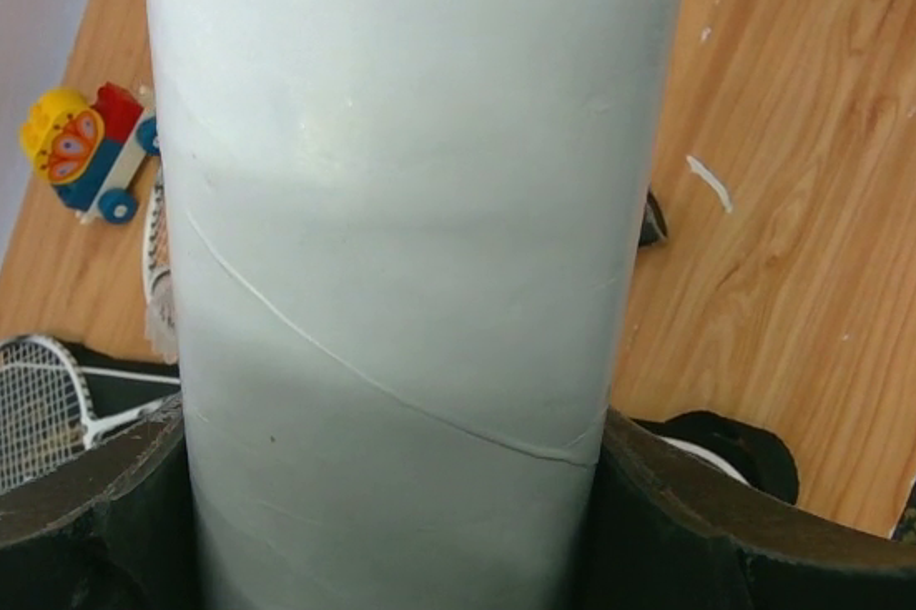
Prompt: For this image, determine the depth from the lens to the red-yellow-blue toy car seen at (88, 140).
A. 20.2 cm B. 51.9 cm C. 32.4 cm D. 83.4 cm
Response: B

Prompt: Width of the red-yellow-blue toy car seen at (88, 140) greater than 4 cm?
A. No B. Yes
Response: B

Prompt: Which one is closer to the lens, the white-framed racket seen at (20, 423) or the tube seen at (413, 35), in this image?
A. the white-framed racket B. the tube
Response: B

